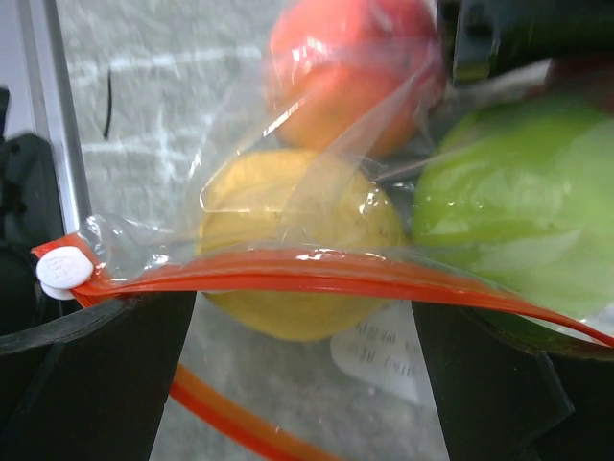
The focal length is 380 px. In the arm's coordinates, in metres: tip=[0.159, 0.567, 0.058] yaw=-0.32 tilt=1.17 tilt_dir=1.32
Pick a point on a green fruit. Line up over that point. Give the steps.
Green fruit: at (514, 206)
Where the gripper would land: (317, 288)
Offset right in the image ≈ 0.076 m
Offset up in the image ≈ 0.018 m
Image right, in the arm's axes = (cos(yaw), sin(yaw)) = (cos(-0.32), sin(-0.32)) = (0.949, -0.315)
Image up, in the arm's axes = (-sin(yaw), cos(yaw)) = (0.315, 0.949)
Move = offset right * image right + offset up * image up = 0.076 * (0.949, -0.315) + 0.018 * (0.315, 0.949) = (0.078, -0.007) m
New position = tip + move = (0.159, 0.567) + (0.078, -0.007) = (0.237, 0.560) m
Distance to move = sqrt(0.078^2 + (-0.007)^2) = 0.078 m
Lined up before moving (within 0.02 m)? 0.078 >= 0.02, so no
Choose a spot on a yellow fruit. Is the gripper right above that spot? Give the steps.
Yellow fruit: at (244, 201)
Where the gripper would land: (317, 288)
Offset right in the image ≈ -0.018 m
Offset up in the image ≈ 0.026 m
Image right, in the arm's axes = (cos(yaw), sin(yaw)) = (cos(-0.32), sin(-0.32)) = (0.949, -0.315)
Image up, in the arm's axes = (-sin(yaw), cos(yaw)) = (0.315, 0.949)
Move = offset right * image right + offset up * image up = -0.018 * (0.949, -0.315) + 0.026 * (0.315, 0.949) = (-0.009, 0.030) m
New position = tip + move = (0.159, 0.567) + (-0.009, 0.030) = (0.150, 0.597) m
Distance to move = sqrt((-0.009)^2 + 0.030^2) = 0.031 m
Lined up (within 0.02 m)? 0.031 >= 0.02, so no
